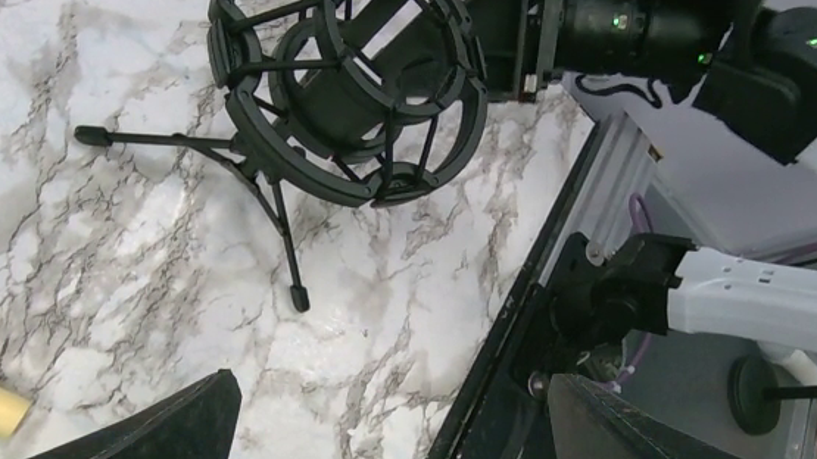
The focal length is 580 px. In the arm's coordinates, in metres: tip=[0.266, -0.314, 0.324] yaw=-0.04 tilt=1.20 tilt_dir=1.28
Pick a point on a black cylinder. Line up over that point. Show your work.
Black cylinder: at (635, 30)
Spot straight below the gripper: (177, 437)
Error right in the image ≈ 0.183 m
Error up in the image ≈ 0.229 m
Image right, in the arm's axes = (cos(yaw), sin(yaw)) = (cos(-0.04), sin(-0.04)) = (0.999, -0.040)
Image up, in the arm's axes = (-sin(yaw), cos(yaw)) = (0.040, 0.999)
Move = error right * image right + error up * image up = 0.183 * (0.999, -0.040) + 0.229 * (0.040, 0.999) = (0.192, 0.221) m
New position = tip + move = (0.266, -0.314) + (0.192, 0.221) = (0.458, -0.093) m
Length of the move = sqrt(0.192^2 + 0.221^2) = 0.293 m
Lined up before the move (within 0.02 m)? 0.293 >= 0.02, so no
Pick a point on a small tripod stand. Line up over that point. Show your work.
Small tripod stand: at (99, 133)
Spot straight below the gripper: (177, 437)
Error right in the image ≈ -0.075 m
Error up in the image ≈ 0.203 m
Image right, in the arm's axes = (cos(yaw), sin(yaw)) = (cos(-0.04), sin(-0.04)) = (0.999, -0.040)
Image up, in the arm's axes = (-sin(yaw), cos(yaw)) = (0.040, 0.999)
Move = error right * image right + error up * image up = -0.075 * (0.999, -0.040) + 0.203 * (0.040, 0.999) = (-0.067, 0.206) m
New position = tip + move = (0.266, -0.314) + (-0.067, 0.206) = (0.199, -0.108) m
Length of the move = sqrt((-0.067)^2 + 0.206^2) = 0.217 m
Lined up before the move (within 0.02 m)? 0.217 >= 0.02, so no
